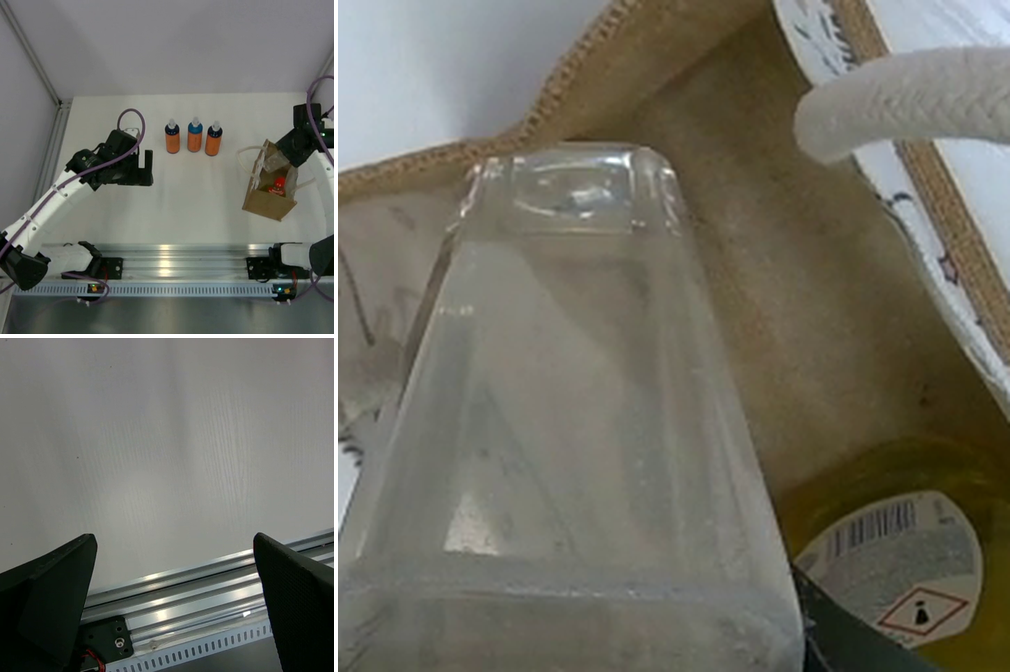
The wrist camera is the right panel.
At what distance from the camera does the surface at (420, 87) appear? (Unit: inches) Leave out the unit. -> 13.3
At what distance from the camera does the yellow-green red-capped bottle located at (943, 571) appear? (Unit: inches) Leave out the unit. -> 10.3
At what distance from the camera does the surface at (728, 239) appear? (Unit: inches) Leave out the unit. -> 13.1
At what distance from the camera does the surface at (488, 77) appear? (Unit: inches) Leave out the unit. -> 13.2
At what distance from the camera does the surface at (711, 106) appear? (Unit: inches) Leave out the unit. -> 12.8
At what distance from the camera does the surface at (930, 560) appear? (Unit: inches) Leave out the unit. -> 10.5
